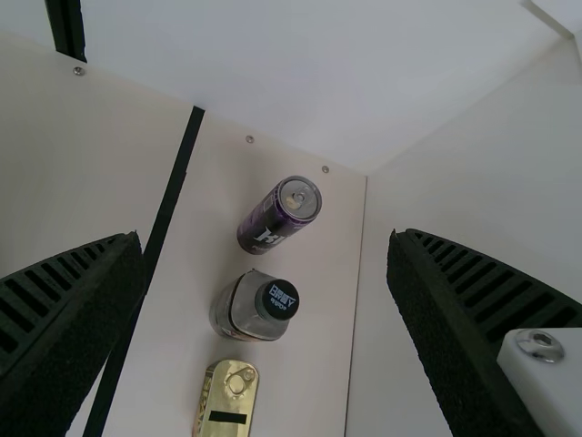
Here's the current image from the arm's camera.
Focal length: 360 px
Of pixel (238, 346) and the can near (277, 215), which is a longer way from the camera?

Pixel (238, 346).

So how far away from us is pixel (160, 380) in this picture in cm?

41.4cm.

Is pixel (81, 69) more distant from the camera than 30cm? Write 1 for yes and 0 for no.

1

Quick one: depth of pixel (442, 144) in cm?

48.8cm.

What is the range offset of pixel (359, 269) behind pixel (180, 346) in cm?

14.7cm.

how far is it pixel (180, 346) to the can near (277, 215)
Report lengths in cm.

20.4cm.

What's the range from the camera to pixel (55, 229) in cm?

41.8cm.

